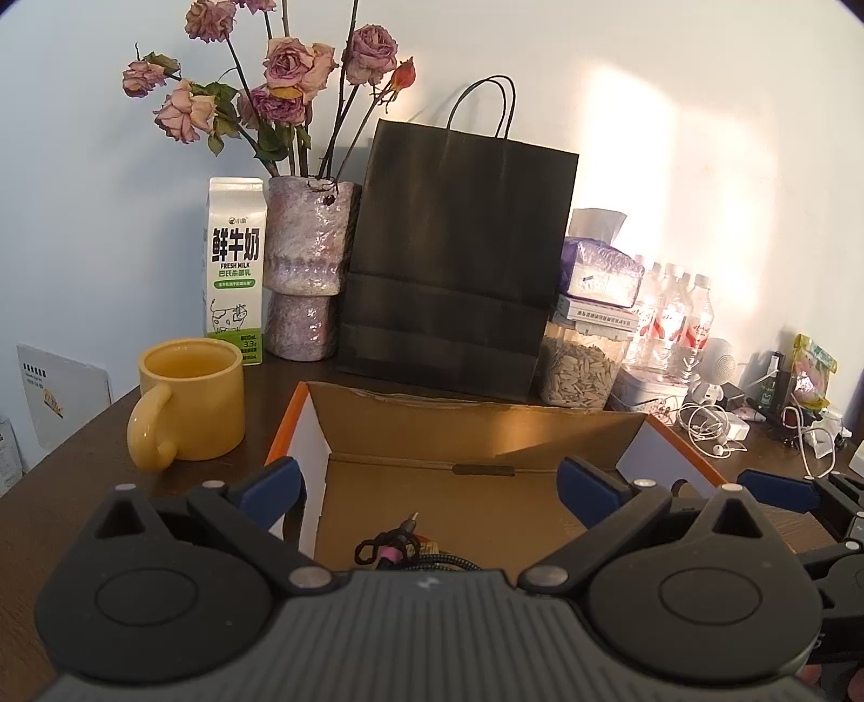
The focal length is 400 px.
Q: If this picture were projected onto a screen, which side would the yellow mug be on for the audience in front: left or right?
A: Left
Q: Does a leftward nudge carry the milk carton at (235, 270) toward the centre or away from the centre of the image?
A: Away from the centre
